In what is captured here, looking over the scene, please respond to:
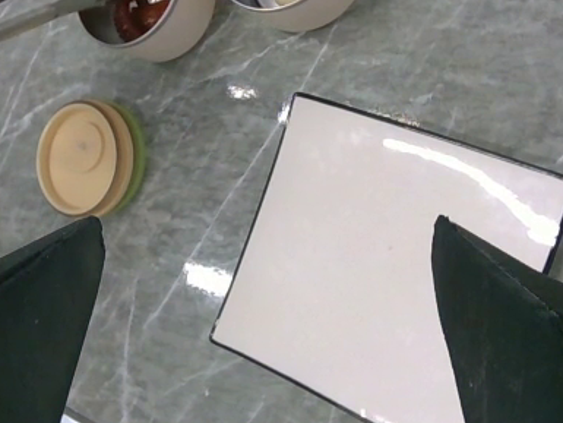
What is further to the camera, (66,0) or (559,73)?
(66,0)

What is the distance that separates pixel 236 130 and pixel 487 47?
0.217 metres

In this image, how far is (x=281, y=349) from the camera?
0.459 metres

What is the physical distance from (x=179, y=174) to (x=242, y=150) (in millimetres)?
68

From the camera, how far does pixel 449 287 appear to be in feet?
0.439

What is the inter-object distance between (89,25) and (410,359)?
384 millimetres

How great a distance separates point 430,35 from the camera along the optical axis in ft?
1.410

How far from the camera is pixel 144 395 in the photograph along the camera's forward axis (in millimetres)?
540

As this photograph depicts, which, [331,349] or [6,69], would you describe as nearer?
[331,349]

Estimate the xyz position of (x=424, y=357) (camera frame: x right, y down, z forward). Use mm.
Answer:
(102, 103, 417)

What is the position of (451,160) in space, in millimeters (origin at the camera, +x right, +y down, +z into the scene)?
(121, -37, 407)

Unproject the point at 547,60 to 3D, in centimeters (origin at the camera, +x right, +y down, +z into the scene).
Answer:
(18.8, -10.6, 39.5)

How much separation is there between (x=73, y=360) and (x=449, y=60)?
1.210ft

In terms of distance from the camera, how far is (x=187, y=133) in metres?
0.523

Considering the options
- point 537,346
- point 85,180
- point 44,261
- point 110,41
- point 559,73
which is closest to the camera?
point 537,346

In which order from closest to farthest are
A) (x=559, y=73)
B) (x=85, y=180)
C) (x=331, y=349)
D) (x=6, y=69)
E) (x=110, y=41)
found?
1. (x=559, y=73)
2. (x=331, y=349)
3. (x=110, y=41)
4. (x=85, y=180)
5. (x=6, y=69)

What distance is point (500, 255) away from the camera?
0.116m

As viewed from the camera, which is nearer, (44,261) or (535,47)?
(44,261)

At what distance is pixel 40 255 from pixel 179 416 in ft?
1.453

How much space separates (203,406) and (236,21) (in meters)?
0.338

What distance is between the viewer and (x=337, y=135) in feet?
1.448

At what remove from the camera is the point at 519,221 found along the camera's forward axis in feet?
1.267

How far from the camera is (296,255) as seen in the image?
0.459 m
